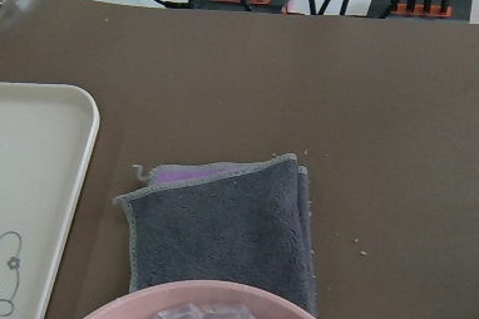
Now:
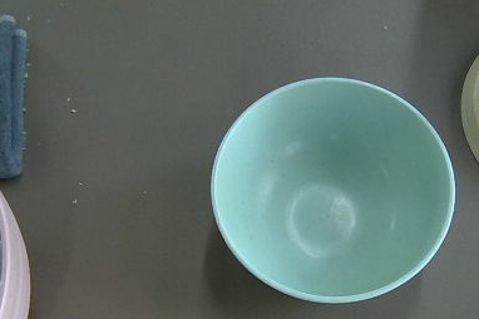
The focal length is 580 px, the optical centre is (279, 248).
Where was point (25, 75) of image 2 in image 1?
[309, 214]
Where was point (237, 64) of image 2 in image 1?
out of view
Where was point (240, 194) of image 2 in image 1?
out of view
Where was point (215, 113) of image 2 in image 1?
out of view
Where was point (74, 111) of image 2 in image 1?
[364, 253]
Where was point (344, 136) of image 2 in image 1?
out of view
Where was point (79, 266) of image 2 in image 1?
out of view
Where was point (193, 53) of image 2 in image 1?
out of view
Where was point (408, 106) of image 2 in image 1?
out of view
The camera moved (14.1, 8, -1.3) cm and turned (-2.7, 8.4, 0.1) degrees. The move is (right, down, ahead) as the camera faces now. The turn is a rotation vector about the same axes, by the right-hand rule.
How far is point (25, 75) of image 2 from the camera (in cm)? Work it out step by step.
Same point in image 1: (309, 214)
Lens distortion: small
Without the rotation = (309, 214) rotated by (2.7, -8.4, -0.1) degrees = (224, 186)
Disparity in x = 224 - 25 = 199 px
Pixels from centre = 224 - 279 = -55 px
Depth = (focal length * move right - pixels from centre * move ahead) / disparity = (580 * 14.1 - (-55) * (-1.3)) / 199 = (8178 - 71.5) / 199 = 8106.5 / 199 = 40.7 cm
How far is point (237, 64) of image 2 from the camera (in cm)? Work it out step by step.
Same point in image 1: out of view, so can't triangulate
Depth by eye ≈ 41.1 cm
